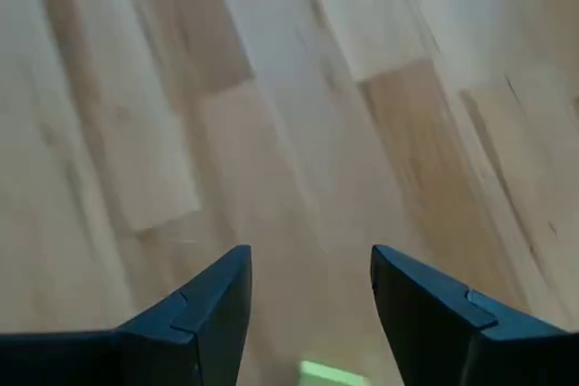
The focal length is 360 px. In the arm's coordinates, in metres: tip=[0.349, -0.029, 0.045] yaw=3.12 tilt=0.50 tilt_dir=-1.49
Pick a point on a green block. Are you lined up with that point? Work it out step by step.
Green block: pixel (333, 376)
Spot straight below the gripper: (312, 255)
Offset right in the image ≈ 0.008 m
Offset up in the image ≈ -0.049 m
Image right, in the arm's axes = (cos(yaw), sin(yaw)) = (cos(3.12), sin(3.12)) = (-1.000, 0.022)
Image up, in the arm's axes = (-sin(yaw), cos(yaw)) = (-0.022, -1.000)
Move = offset right · image right + offset up · image up = 0.008 · (-1.000, 0.022) + (-0.049) · (-0.022, -1.000) = (-0.007, 0.049) m
Goal = tip + move = (0.349, -0.029) + (-0.007, 0.049) = (0.342, 0.020) m
Distance to move = √((-0.007)² + 0.049²) = 0.049 m
Lined up (within 0.02 m)? 0.049 ≥ 0.02, so no
